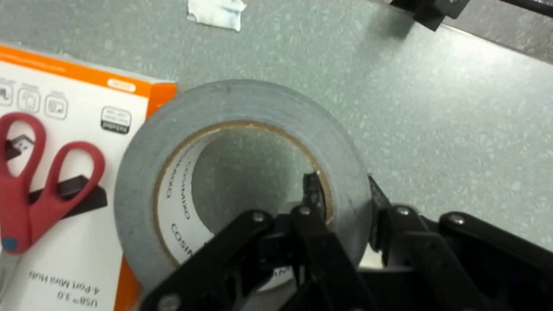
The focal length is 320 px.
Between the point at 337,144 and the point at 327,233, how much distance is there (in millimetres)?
49

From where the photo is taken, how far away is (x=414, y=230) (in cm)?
11.1

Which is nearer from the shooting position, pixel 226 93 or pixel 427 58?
pixel 226 93

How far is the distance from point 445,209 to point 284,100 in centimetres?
18.2

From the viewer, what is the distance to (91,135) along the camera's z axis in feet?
0.675

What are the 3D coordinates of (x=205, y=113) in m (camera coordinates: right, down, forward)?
(-0.032, -0.019, 0.138)

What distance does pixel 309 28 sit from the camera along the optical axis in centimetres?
22.8

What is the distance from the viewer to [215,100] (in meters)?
0.137

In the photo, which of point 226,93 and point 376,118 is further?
point 376,118

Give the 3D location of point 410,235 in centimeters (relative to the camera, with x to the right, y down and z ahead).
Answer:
(4.4, 2.6, 10.4)

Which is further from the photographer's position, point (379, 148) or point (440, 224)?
point (379, 148)

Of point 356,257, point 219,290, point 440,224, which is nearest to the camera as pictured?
point 219,290

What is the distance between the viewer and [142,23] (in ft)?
0.765

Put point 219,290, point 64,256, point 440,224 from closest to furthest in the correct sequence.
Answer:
point 219,290, point 440,224, point 64,256

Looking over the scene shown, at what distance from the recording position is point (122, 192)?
0.142 m

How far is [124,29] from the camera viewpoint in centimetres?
23.5

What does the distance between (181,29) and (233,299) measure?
19.9cm

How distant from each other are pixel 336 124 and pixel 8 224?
0.223 meters

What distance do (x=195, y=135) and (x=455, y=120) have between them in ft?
0.635

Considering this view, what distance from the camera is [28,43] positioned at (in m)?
0.241

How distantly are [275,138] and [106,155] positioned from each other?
0.118m

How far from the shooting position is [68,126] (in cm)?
20.5

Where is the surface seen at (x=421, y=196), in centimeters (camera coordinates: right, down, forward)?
(11.2, 3.1, 24.8)
